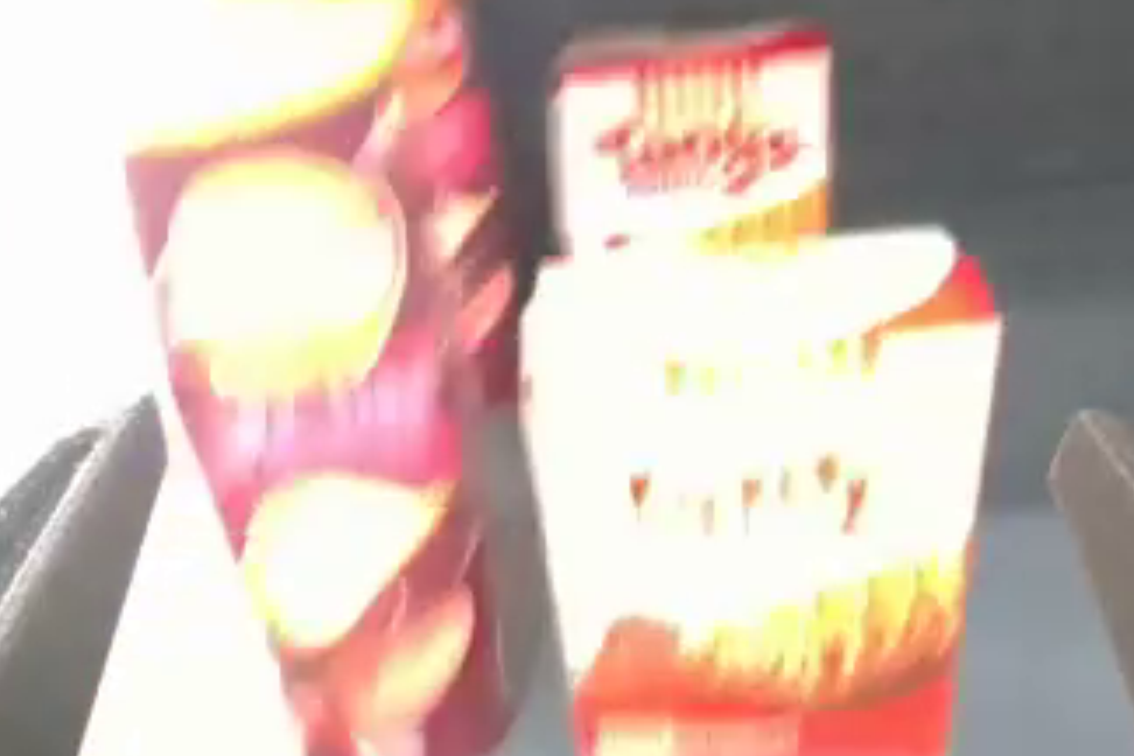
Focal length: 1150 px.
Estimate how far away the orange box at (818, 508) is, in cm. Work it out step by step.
Real size ≈ 9.6 cm
Edges: (543, 531), (976, 496)
Size in pixels = √((976 - 543)² + (531 - 496)²) = 434 px
Depth = focal length × real size / size in pixels = 1150 × 9.6 / 434 = 25.4 cm
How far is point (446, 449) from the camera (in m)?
0.27
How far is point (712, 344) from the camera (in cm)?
23.7
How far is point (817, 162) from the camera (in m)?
0.41
